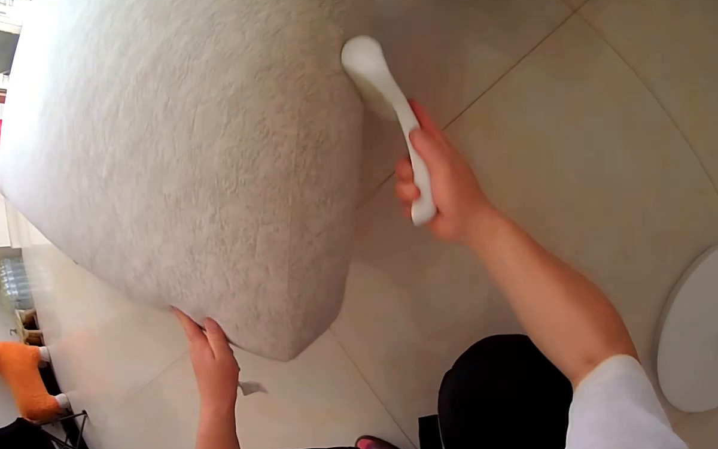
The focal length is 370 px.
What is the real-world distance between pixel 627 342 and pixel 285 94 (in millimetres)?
405

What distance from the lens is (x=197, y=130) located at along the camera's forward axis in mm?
343

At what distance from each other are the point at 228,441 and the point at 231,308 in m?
0.169

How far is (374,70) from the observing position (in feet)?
1.096

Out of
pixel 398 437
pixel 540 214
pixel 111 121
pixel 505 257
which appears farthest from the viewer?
pixel 398 437

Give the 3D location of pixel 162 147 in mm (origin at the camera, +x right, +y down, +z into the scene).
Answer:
(-221, -85, 364)

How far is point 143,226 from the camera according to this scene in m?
0.394

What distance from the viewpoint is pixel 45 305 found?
1680 millimetres

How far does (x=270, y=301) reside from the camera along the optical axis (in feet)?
1.211

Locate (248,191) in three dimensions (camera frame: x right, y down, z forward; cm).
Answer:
(-10.6, -3.1, 34.2)

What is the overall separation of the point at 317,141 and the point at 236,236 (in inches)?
4.90

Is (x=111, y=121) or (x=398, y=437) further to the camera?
(x=398, y=437)

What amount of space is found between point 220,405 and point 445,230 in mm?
318

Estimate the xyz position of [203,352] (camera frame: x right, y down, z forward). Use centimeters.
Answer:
(-18.3, 15.5, 39.0)

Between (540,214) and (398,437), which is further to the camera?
(398,437)

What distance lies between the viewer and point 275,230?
1.151 ft

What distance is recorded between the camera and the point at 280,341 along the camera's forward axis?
15.01 inches

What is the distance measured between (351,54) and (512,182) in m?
0.423

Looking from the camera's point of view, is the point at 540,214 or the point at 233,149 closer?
the point at 233,149

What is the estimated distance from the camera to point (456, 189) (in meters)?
0.336

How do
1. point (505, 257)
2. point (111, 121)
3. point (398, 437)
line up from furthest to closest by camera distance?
1. point (398, 437)
2. point (111, 121)
3. point (505, 257)

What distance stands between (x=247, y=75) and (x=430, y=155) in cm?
19.4

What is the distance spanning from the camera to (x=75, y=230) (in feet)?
1.562
